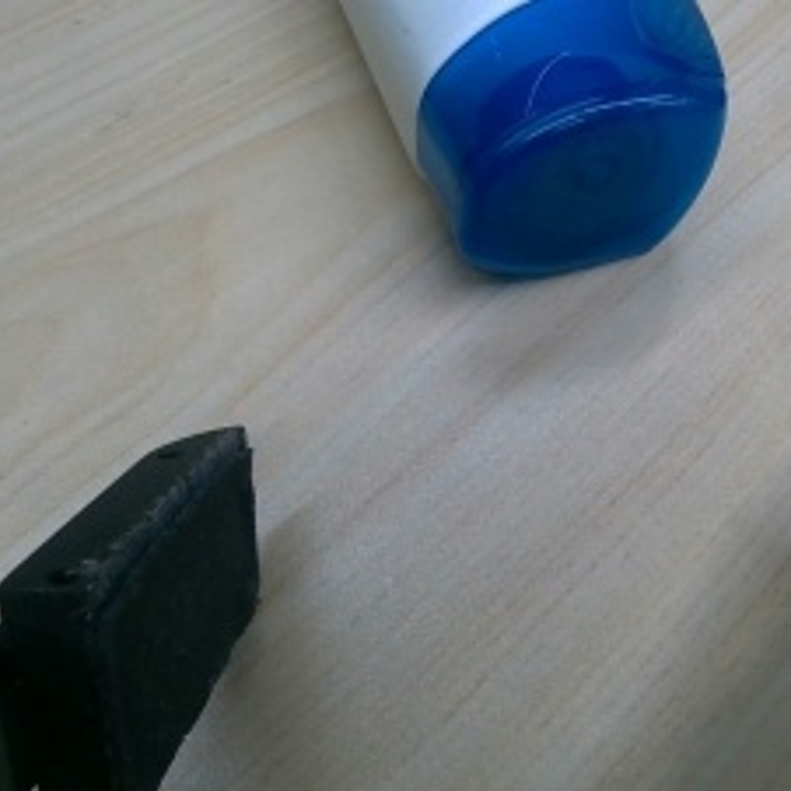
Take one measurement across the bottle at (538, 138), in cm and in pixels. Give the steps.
Real size ≈ 4.7 cm
Opposite edges: (404, 138), (719, 138)
Apparent size = 719 - 404 = 315 px
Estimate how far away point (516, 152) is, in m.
0.103
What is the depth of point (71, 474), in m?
0.113
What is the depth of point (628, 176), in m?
0.112
